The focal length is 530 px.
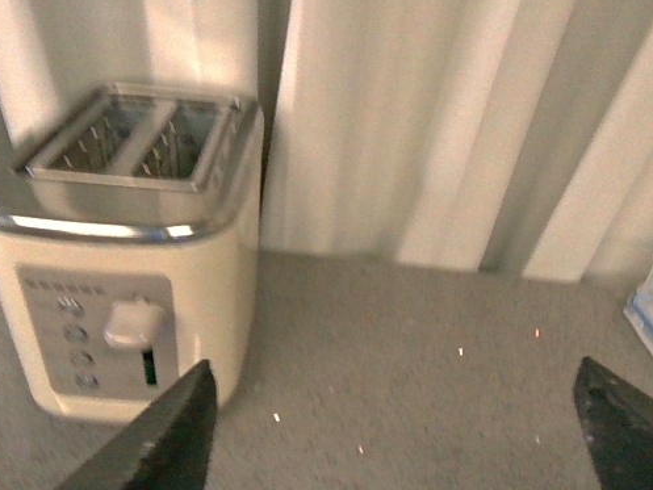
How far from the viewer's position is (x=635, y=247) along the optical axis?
593 mm

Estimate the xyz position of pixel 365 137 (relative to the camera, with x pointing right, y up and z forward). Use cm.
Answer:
(4.1, 11.0, 54.2)

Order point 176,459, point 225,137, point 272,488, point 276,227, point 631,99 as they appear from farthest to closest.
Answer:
point 276,227
point 631,99
point 225,137
point 272,488
point 176,459

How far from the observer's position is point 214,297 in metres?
0.324

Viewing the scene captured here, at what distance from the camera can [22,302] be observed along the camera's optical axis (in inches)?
12.77

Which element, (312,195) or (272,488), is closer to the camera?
(272,488)

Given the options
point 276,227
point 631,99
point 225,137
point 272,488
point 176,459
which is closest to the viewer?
point 176,459

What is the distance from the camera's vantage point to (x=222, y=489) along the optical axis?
1.183 feet

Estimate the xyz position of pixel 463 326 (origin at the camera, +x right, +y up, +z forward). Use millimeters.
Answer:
(148, -88, 561)

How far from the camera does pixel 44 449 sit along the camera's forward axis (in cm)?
37.6

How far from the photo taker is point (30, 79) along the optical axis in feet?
1.656

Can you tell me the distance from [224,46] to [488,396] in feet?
1.305

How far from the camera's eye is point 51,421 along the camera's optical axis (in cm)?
39.9

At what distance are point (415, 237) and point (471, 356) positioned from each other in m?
0.152

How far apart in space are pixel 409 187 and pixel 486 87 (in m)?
0.136

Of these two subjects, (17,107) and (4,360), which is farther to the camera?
(17,107)

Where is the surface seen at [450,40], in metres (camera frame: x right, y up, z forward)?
(0.114, 0.188, 0.485)

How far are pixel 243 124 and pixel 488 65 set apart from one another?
225 millimetres

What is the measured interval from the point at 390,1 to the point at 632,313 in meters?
0.447

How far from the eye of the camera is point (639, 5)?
462 millimetres

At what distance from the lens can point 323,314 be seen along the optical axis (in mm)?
553

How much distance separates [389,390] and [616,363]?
0.844 feet
